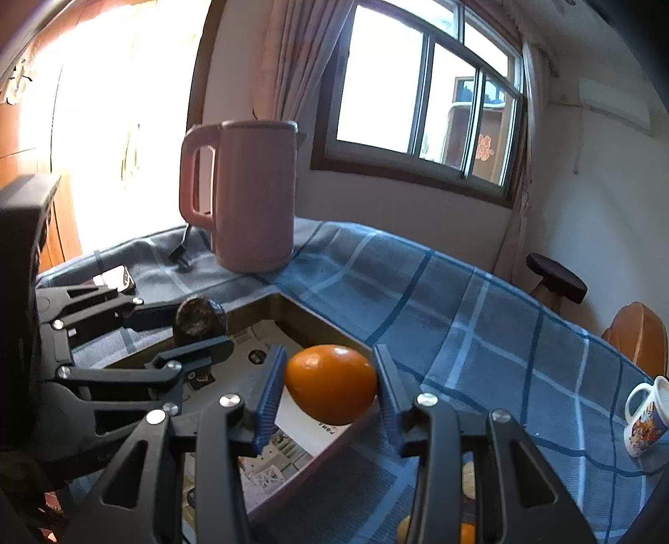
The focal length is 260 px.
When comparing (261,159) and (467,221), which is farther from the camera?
(467,221)

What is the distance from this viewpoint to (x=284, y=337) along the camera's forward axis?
0.267 metres

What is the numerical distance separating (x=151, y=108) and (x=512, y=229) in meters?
2.695

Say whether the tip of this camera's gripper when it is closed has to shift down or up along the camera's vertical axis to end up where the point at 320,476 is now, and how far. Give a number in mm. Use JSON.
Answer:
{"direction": "down", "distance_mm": 99}

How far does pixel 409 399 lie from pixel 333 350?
0.039m

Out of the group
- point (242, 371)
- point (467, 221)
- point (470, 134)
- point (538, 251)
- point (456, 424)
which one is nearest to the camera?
point (456, 424)

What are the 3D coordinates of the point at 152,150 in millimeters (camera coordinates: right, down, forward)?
(-765, -596, 814)

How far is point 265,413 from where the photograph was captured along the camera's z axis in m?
0.074

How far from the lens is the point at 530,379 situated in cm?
23.1

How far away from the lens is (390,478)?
0.146m

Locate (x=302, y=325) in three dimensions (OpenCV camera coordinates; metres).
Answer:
(-0.024, 0.040, 0.256)

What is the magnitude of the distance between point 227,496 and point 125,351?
25.0 centimetres

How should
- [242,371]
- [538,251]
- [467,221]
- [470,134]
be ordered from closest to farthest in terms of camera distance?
[242,371] → [470,134] → [467,221] → [538,251]

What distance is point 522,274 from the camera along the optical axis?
189.8 centimetres

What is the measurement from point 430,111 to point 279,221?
1.443 meters

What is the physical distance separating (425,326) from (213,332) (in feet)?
0.834

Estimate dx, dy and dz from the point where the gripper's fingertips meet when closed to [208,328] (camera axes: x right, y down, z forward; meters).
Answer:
(-0.075, -0.010, 0.018)

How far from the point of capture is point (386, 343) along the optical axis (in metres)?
0.285

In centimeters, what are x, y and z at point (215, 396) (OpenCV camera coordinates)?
(-9.4, 9.3, 18.9)

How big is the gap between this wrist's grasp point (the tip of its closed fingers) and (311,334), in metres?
0.122

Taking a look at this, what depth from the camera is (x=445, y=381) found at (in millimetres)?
233

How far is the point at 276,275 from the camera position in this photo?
1.249 feet

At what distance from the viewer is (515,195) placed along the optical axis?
5.644 ft

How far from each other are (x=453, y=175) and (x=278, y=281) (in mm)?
1626

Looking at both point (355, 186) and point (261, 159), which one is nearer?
point (261, 159)

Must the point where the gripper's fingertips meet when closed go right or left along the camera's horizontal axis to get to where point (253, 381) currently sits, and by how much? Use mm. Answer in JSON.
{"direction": "left", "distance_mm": 28}

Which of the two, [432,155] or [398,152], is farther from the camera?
[432,155]
